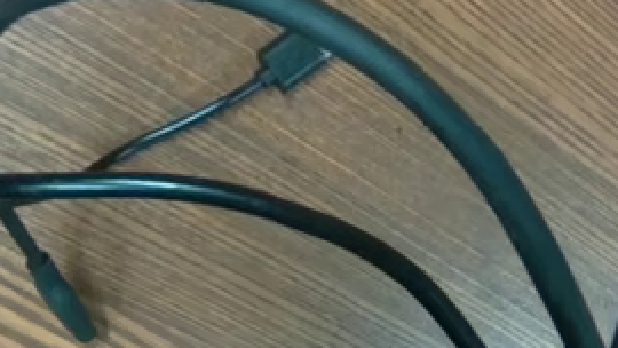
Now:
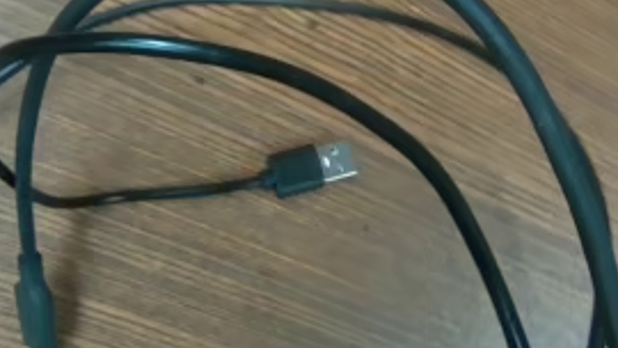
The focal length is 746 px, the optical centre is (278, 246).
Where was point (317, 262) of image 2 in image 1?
[342, 156]
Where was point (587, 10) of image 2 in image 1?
out of view
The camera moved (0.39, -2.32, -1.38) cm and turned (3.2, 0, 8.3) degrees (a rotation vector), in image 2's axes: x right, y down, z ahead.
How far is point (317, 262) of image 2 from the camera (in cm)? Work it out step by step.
In image 1: (342, 156)
Lens distortion: small
Without the rotation = (342, 156) rotated by (-3.2, 0, -8.3) degrees = (331, 190)
Parallax in y = 190 - 262 = -72 px
Pixels from centre = 190 - 246 = -56 px
Depth = (focal length · move down - pixels from centre · move ahead) / parallax = (746 · (-2.32) - (-56) · (-1.38)) / (-72) = (-1730.72 - 77.28) / (-72) = -1808 / (-72) = 25.1 cm
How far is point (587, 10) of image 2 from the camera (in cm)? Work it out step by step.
In image 1: out of view, so can't triangulate
Estimated depth ≈ 27.2 cm
